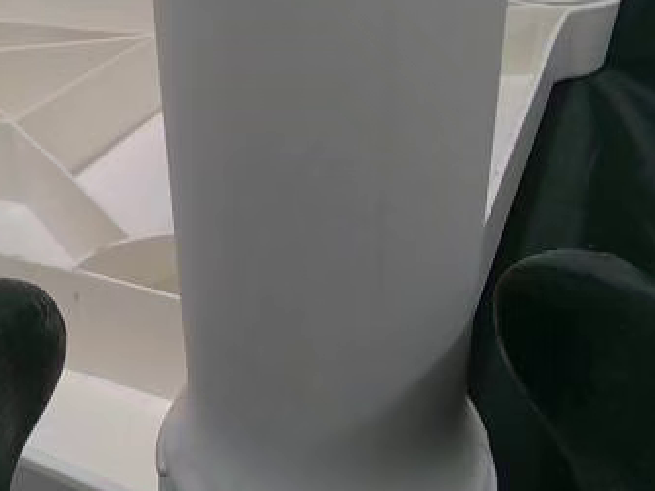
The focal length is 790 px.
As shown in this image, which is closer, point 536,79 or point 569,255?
point 569,255

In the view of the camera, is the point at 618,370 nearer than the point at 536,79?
Yes

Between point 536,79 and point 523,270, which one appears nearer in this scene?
point 523,270

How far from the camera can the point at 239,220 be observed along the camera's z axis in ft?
0.239

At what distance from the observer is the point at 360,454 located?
0.279 ft

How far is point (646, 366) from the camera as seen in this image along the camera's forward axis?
75 millimetres

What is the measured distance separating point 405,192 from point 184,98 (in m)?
0.023

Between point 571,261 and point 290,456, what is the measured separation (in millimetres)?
37

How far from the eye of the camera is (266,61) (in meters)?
0.065

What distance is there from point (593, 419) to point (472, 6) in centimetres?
4.2

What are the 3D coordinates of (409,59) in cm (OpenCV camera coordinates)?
(0.7, -1.6, 6.7)

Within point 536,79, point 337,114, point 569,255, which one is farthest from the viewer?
point 536,79

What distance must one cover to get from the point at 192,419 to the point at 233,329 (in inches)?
0.73

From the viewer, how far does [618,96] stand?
0.318 m

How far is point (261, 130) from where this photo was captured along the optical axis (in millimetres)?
68

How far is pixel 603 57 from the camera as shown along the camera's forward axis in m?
0.339

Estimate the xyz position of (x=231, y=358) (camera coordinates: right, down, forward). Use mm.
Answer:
(-10, 12, 83)

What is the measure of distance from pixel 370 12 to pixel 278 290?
27 millimetres

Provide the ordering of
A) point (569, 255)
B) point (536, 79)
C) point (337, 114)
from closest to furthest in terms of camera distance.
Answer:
point (337, 114), point (569, 255), point (536, 79)

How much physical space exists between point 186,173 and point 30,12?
358 mm

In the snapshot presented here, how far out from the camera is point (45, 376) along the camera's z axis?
0.087 m

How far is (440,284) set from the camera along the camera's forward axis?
8.3 cm

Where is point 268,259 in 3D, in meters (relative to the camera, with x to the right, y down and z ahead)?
(-0.006, 0.001, 0.074)
